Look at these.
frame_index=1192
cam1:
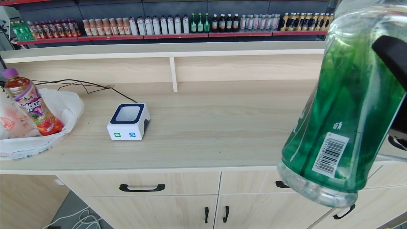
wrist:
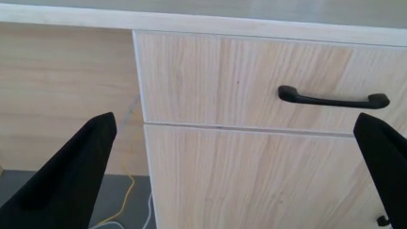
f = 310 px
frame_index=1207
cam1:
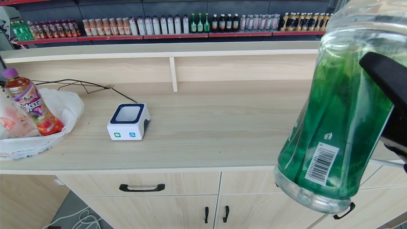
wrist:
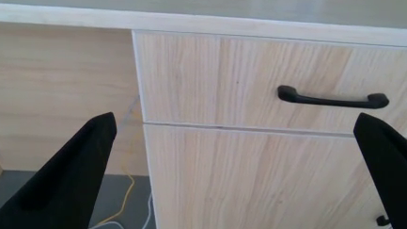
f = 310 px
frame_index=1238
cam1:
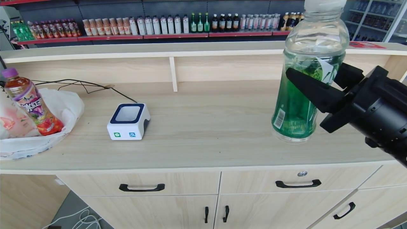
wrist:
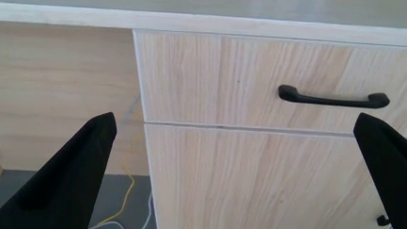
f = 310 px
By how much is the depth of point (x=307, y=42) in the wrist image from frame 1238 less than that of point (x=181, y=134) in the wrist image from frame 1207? 9.0 centimetres.
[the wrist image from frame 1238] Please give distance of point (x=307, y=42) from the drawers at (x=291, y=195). Approx. 27.7 centimetres.
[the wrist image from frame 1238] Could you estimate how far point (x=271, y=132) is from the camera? Approx. 37.8 centimetres.
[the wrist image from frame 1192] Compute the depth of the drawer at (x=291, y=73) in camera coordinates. Approx. 31.4 centimetres.
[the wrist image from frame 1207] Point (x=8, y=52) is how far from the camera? Approx. 93.7 centimetres.
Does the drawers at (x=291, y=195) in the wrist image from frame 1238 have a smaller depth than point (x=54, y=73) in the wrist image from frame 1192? Yes.
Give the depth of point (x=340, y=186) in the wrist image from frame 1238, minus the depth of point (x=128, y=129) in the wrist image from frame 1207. -65.8 centimetres.
